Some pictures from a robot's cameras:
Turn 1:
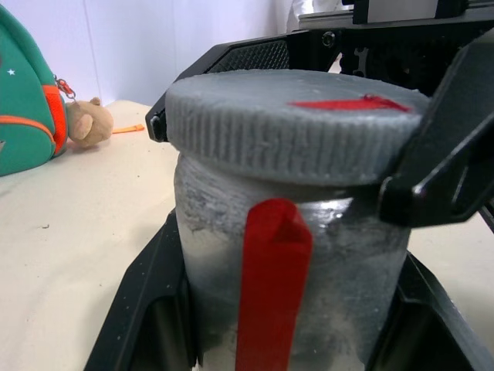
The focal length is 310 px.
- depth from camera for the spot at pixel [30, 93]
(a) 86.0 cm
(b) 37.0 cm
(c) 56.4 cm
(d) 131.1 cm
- (b) 37.0 cm
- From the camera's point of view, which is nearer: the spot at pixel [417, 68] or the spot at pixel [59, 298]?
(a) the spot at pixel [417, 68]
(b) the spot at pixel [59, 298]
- (a) the spot at pixel [417, 68]
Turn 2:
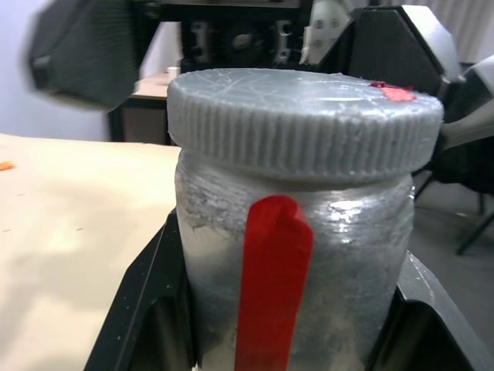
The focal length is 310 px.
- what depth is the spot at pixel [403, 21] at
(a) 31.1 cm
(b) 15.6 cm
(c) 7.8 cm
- (c) 7.8 cm
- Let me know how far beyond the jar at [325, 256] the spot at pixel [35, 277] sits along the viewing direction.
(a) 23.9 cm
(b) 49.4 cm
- (a) 23.9 cm
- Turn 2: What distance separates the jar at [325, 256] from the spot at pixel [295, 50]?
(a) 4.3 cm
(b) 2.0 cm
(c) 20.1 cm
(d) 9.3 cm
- (d) 9.3 cm
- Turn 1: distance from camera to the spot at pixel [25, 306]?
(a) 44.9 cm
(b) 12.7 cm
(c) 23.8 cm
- (c) 23.8 cm
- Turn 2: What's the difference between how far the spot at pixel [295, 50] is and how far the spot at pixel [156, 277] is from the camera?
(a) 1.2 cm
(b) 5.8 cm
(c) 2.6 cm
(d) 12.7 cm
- (b) 5.8 cm
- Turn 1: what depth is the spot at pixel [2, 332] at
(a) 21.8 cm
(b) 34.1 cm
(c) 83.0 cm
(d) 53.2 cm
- (a) 21.8 cm
